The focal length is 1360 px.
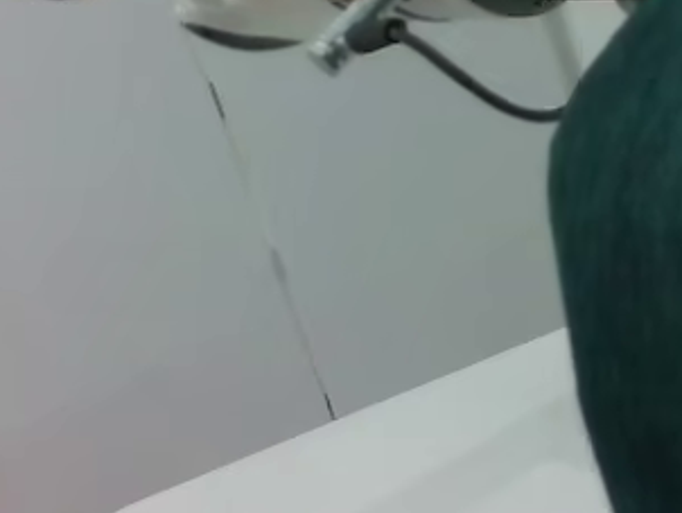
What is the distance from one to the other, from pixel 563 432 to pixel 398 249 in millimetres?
780

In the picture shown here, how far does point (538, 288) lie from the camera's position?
1.405 meters

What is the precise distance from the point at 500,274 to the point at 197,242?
0.306 meters

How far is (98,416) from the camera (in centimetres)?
138.1

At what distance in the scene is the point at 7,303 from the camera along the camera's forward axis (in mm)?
1354

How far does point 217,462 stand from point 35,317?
0.748 ft

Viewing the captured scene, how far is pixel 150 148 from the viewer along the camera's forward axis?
134.5 centimetres

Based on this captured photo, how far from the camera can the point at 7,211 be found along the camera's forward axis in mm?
1341

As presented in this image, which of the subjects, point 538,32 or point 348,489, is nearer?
point 348,489

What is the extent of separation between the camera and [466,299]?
4.596ft

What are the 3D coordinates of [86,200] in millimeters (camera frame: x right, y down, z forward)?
(-241, -55, 1347)

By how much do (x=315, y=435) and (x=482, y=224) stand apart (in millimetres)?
674

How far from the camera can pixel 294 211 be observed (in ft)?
4.496

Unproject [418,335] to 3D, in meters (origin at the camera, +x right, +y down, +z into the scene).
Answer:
(0.079, 0.081, 1.402)

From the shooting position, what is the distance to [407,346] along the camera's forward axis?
4.604 feet

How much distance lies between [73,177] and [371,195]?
0.937 ft

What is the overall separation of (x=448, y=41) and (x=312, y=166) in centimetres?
18.3

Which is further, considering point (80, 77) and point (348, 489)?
point (80, 77)

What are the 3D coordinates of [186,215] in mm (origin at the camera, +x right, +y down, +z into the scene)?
(-150, -40, 1360)

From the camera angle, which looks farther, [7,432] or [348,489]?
[7,432]

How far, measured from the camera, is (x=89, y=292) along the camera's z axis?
4.465ft
